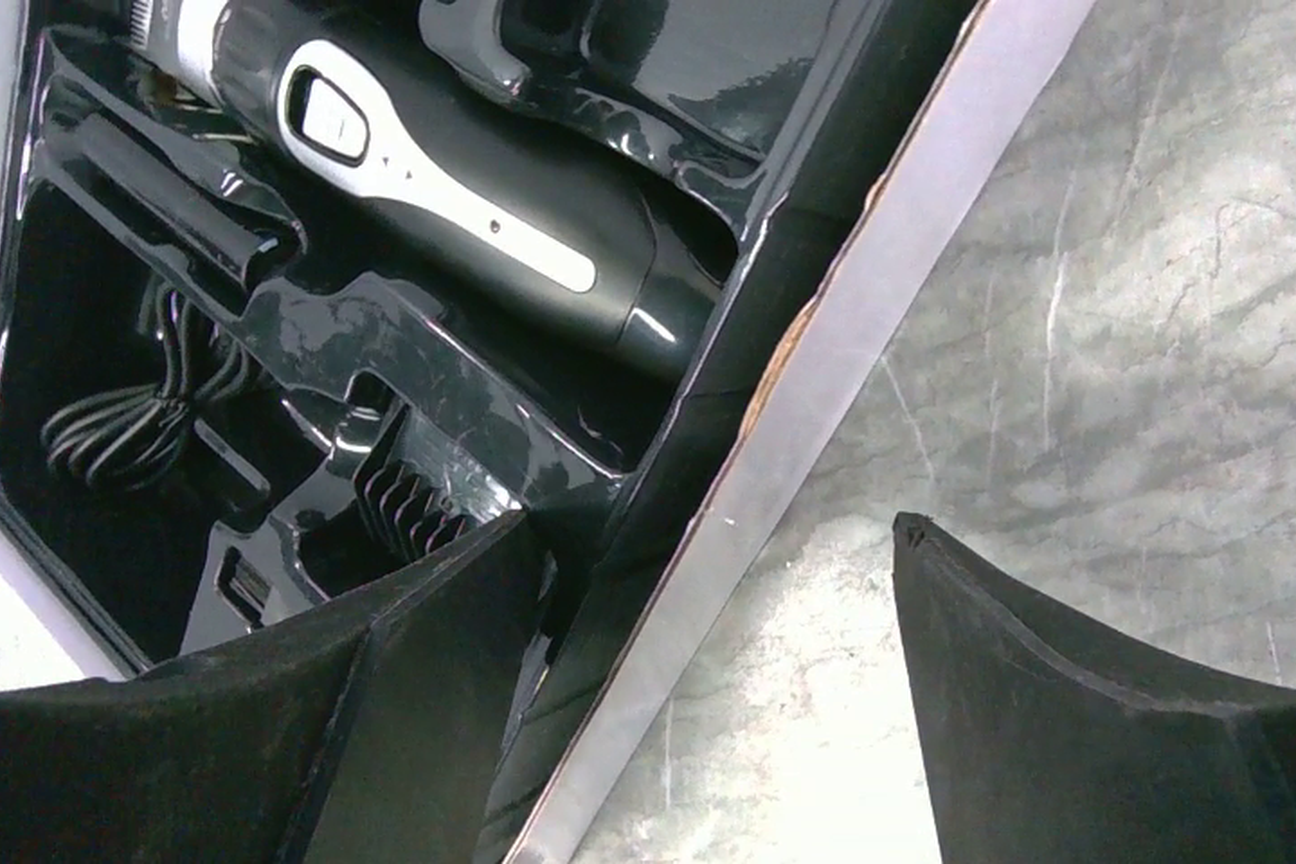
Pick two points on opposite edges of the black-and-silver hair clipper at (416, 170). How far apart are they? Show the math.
Actual size ≈ 2.9 cm
Opposite edges: (386, 224), (462, 89)
Size in pixels = √((462 - 386)² + (224 - 89)²) = 155 px
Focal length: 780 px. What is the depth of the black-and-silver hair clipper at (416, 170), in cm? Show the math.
Distance = focal length · actual size / size in pixels = 780 · 2.9 / 155 = 14.6 cm
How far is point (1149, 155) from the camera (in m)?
0.133
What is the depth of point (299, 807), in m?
0.070
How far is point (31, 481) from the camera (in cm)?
21.8
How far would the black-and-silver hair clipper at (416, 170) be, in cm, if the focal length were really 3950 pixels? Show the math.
Distance = focal length · actual size / size in pixels = 3950 · 2.9 / 155 = 73.9 cm
